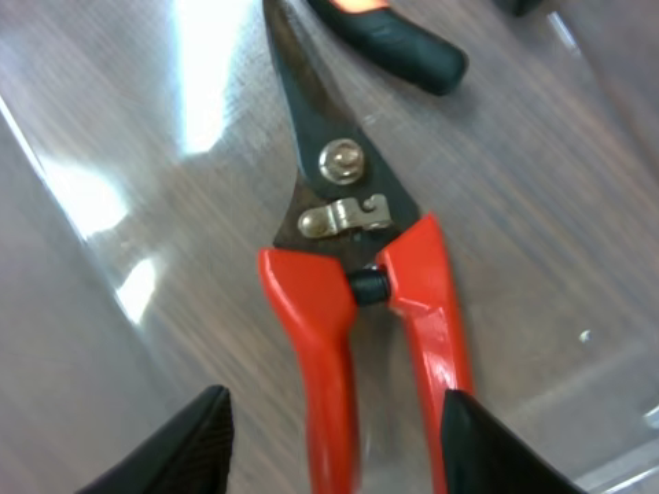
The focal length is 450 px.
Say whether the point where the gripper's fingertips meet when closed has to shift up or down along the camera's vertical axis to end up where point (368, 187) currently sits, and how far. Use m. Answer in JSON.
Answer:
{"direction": "up", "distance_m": 0.051}

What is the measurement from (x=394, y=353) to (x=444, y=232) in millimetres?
40

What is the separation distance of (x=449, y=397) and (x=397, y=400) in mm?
55

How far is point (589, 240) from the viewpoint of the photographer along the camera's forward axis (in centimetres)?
12.9

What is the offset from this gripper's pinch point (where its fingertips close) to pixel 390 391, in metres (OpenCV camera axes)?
(0.018, 0.011, 0.045)

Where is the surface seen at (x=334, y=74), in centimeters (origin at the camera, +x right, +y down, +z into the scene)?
(0.2, -5.3, 13.7)

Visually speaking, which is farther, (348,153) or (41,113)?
(41,113)

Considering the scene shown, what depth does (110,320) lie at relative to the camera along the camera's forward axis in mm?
152

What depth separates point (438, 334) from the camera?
0.355ft

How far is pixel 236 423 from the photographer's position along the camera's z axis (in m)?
0.148

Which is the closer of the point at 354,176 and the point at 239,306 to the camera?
the point at 354,176

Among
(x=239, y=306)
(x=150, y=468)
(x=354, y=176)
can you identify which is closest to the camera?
(x=150, y=468)

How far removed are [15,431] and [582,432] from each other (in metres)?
0.191

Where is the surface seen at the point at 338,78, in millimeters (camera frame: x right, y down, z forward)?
(3, -52, 137)

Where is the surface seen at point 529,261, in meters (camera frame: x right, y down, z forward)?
(0.060, 0.004, 0.132)

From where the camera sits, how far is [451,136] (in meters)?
0.133

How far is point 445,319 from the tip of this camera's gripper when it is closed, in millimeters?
34

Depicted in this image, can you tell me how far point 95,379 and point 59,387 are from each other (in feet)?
0.047

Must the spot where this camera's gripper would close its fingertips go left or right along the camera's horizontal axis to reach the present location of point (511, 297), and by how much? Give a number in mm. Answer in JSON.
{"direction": "right", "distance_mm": 54}

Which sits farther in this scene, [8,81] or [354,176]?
[8,81]

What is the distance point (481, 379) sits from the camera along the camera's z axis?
0.446ft

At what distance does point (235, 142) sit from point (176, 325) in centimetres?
6.4

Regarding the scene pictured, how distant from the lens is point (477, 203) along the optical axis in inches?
5.25

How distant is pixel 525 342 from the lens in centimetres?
13.4

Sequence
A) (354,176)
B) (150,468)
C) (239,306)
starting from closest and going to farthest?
(150,468)
(354,176)
(239,306)

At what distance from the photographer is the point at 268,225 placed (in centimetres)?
14.3

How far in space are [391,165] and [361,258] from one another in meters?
0.035
